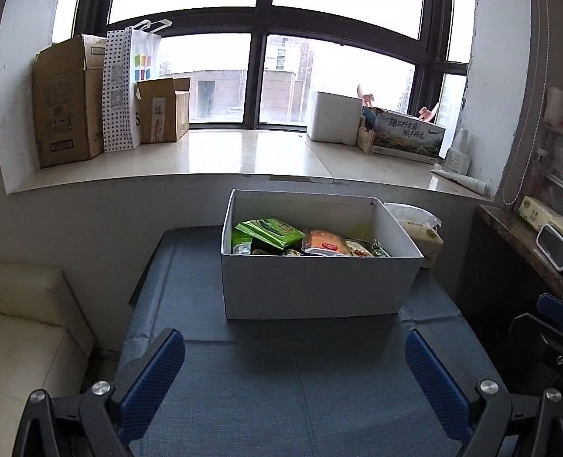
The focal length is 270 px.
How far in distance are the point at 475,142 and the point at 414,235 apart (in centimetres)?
54.5

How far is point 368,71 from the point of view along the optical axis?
95.9cm

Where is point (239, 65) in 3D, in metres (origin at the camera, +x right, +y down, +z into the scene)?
(-0.171, -0.645, 0.907)

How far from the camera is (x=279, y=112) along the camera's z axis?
1.032m

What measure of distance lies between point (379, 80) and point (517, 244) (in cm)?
86.5

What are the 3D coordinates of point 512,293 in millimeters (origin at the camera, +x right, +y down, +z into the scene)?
(1142, 293, 929)

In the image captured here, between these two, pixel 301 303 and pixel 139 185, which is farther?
pixel 139 185

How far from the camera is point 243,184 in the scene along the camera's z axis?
0.557 meters

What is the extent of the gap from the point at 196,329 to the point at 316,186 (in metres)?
0.381

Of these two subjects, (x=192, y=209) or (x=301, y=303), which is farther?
(x=192, y=209)

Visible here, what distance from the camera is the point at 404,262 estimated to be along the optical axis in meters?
0.351

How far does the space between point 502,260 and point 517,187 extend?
1.150 feet

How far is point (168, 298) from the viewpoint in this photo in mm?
401

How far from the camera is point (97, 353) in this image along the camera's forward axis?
801mm

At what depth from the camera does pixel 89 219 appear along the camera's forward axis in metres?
0.539

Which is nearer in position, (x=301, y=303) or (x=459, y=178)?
(x=301, y=303)

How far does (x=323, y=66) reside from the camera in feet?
3.095

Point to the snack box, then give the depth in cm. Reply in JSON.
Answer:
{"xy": [319, 286], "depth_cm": 35.7}
